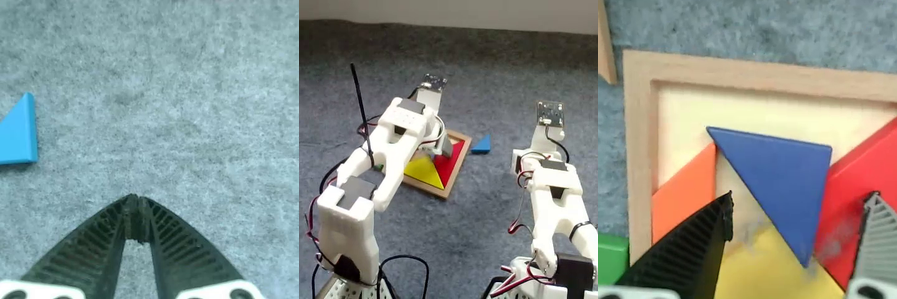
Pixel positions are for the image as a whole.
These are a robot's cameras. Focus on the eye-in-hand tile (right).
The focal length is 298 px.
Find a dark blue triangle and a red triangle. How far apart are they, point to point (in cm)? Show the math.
Dark blue triangle: at (784, 178), depth ≈ 11.4 cm
Red triangle: at (872, 165), depth ≈ 11.6 cm
Gap across the image ≈ 3.4 cm
Depth gap = 11.6 - 11.4 = 0.2 cm
Total distance = sqrt(gap across the image^2 + depth gap^2) = sqrt(3.4^2 + 0.2^2) = 3.4 cm
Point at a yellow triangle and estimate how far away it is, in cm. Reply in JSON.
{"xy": [760, 271], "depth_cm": 13.1}
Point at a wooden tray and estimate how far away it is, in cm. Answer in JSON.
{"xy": [638, 133], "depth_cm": 11.4}
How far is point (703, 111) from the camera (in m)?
0.12
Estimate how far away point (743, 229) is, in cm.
12.9
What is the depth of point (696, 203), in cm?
12.1
